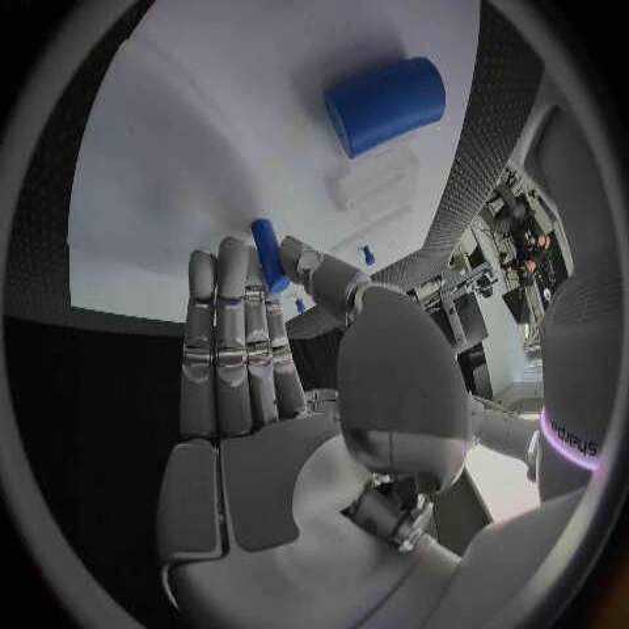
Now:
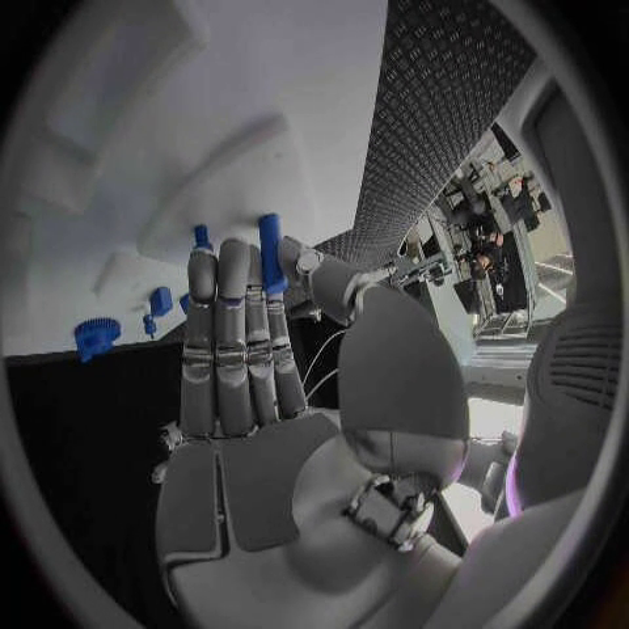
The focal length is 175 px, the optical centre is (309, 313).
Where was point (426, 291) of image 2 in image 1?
[475, 303]
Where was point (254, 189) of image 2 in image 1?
[391, 231]
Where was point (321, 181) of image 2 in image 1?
[414, 226]
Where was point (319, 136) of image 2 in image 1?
[419, 209]
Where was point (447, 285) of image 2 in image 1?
[496, 295]
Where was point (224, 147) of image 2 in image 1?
[390, 214]
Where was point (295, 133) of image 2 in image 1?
[412, 209]
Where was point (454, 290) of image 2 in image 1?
[503, 300]
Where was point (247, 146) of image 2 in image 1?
[397, 214]
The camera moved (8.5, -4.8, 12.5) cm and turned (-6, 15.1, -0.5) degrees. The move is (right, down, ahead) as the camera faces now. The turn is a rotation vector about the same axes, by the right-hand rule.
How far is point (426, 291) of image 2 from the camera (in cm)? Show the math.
Same point in image 1: (475, 303)
Lens distortion: too large to triangulate
Depth by eye ≈ 113.8 cm
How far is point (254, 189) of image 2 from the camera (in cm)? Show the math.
Same point in image 1: (391, 231)
Lens distortion: too large to triangulate
Depth by eye ≈ 9.3 cm
